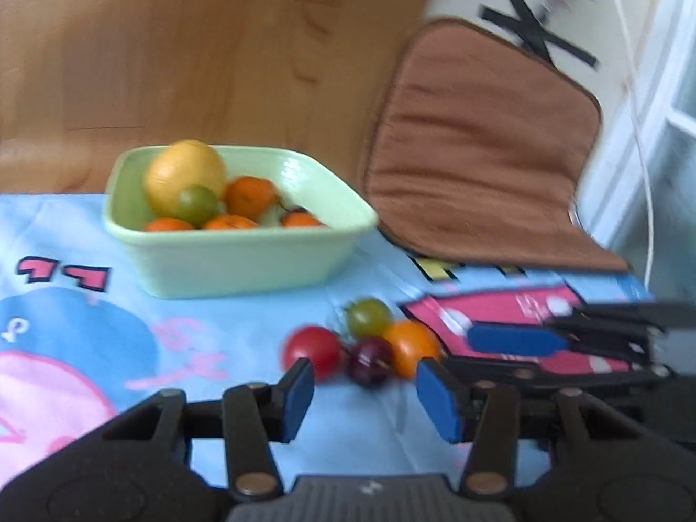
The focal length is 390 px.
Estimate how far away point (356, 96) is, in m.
0.384
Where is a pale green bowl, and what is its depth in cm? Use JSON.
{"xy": [182, 264], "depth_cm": 19.3}
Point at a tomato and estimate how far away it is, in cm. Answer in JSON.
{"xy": [313, 342], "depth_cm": 18.3}
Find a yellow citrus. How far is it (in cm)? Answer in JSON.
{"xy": [188, 162], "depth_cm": 24.0}
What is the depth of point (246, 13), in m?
0.284
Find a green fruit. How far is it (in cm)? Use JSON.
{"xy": [368, 316], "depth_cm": 21.7}
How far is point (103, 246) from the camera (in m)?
0.231
